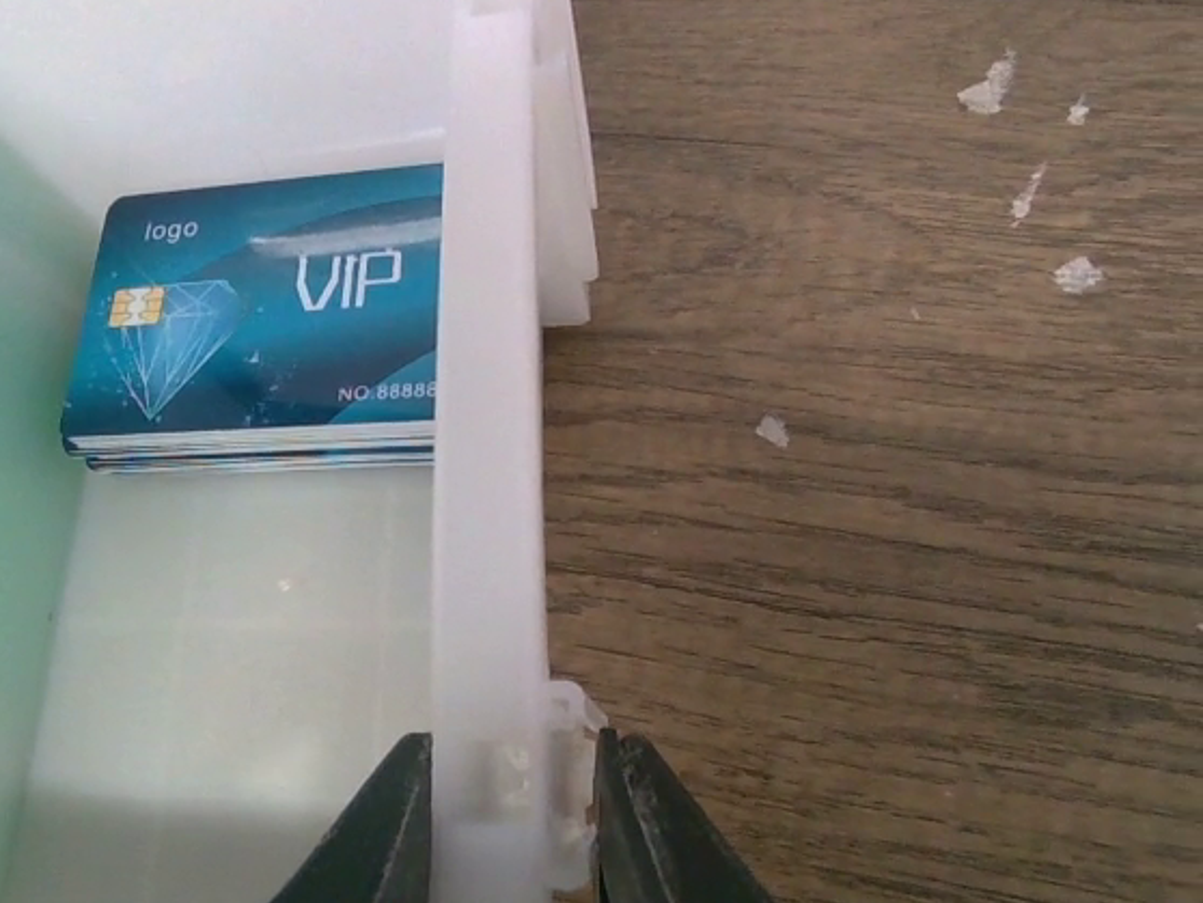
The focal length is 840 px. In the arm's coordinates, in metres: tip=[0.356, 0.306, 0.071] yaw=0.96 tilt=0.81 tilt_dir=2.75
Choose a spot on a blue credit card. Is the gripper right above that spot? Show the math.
Blue credit card: at (257, 307)
Spot straight below the gripper: (522, 788)
Gap right in the picture: about -0.055 m
Gap up in the picture: about 0.084 m
Picture right, in the arm's axes = (cos(yaw), sin(yaw)) = (cos(0.96), sin(0.96)) = (0.574, 0.819)
Picture up, in the arm's axes = (-sin(yaw), cos(yaw)) = (-0.819, 0.574)
Move = gap right * picture right + gap up * picture up = -0.055 * (0.574, 0.819) + 0.084 * (-0.819, 0.574) = (-0.100, 0.003) m
Goal = tip + move = (0.356, 0.306) + (-0.100, 0.003) = (0.256, 0.309) m
Length of the move = sqrt((-0.100)^2 + 0.003^2) = 0.100 m
Lined up (within 0.02 m)? 0.100 >= 0.02, so no
